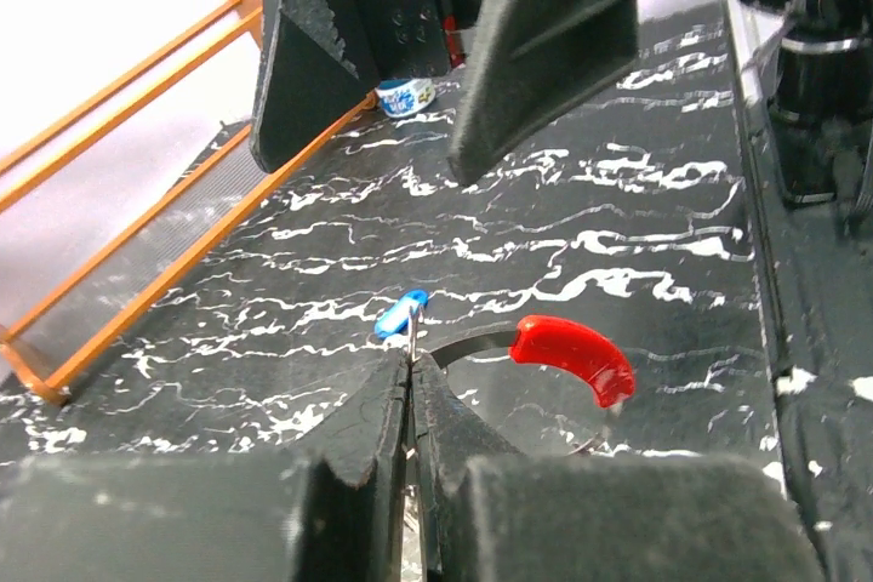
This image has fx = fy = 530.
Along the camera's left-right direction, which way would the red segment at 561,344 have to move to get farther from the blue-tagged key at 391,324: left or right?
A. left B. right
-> B. right
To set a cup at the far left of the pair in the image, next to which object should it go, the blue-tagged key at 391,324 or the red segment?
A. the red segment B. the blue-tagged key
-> B. the blue-tagged key
